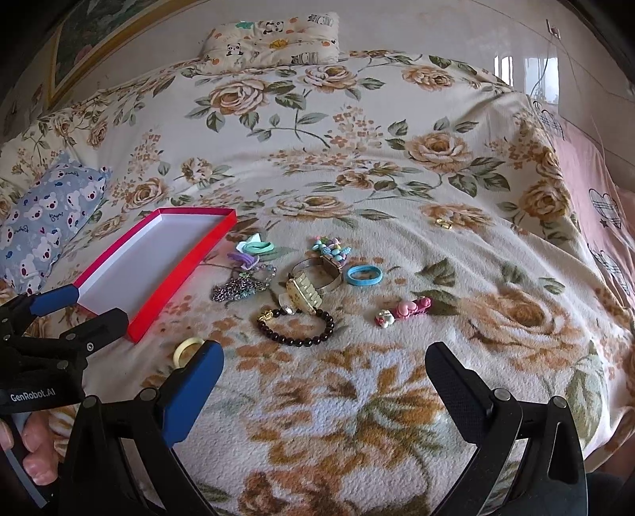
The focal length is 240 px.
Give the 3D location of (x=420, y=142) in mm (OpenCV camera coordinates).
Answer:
(263, -348, 551)

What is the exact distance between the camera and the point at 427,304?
22.4cm

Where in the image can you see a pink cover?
(587, 198)

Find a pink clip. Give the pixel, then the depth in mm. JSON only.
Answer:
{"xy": [404, 310], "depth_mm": 222}

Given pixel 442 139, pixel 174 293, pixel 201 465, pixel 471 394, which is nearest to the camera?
pixel 471 394

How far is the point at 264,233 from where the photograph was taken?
38.6 centimetres

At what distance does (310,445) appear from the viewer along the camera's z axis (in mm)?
136

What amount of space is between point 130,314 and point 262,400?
22.9 cm

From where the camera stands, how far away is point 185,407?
67mm

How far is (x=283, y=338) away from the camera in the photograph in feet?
0.684

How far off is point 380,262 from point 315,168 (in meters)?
0.390

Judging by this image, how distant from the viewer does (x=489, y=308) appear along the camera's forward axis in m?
0.223

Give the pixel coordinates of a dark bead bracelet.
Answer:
[295, 326]

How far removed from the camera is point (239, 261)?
328 millimetres

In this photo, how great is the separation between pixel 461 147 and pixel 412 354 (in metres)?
0.603

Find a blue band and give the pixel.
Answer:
(364, 275)

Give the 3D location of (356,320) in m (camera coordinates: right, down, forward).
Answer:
(0.033, 0.046, 0.228)

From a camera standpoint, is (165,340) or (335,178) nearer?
(165,340)

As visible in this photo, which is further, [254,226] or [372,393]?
[254,226]

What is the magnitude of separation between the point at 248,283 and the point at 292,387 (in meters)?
0.153

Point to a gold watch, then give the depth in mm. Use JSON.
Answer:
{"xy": [307, 287], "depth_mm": 236}

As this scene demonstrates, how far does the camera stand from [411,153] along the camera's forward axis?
1.838 ft

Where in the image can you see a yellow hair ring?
(187, 349)
